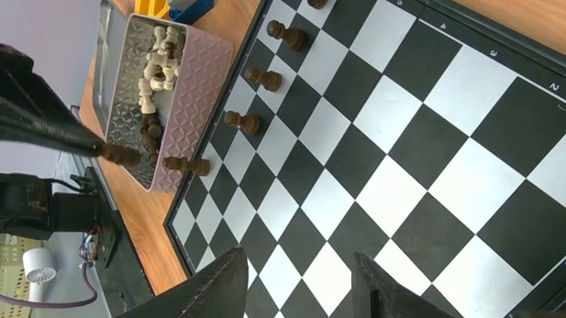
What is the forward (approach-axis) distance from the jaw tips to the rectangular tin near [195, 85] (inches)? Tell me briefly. 10.2 in from the fingertips.
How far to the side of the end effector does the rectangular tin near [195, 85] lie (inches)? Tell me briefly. Best guess: 4.3 in left.
